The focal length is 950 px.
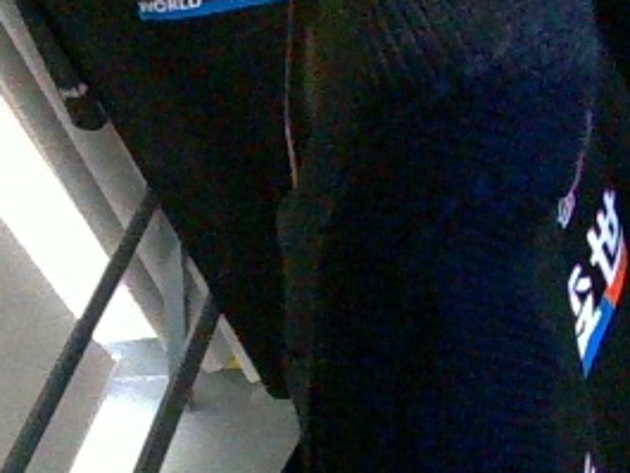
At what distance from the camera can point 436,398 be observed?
0.065 m

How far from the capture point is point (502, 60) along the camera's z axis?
6.2 cm

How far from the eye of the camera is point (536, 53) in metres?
0.062

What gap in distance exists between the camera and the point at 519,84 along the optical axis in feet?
0.203

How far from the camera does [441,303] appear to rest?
0.064 m
